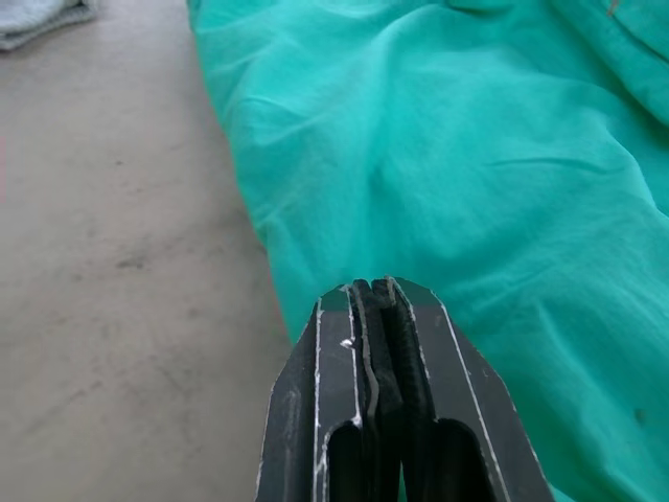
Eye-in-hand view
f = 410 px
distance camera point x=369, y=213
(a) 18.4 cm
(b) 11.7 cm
b
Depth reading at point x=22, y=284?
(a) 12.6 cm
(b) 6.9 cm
a
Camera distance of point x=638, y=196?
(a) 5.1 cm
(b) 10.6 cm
b
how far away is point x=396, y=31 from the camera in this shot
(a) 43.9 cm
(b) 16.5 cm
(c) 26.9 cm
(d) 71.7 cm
b
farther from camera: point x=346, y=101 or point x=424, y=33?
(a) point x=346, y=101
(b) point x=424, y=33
b
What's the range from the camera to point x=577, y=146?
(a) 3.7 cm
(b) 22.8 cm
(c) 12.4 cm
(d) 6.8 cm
c
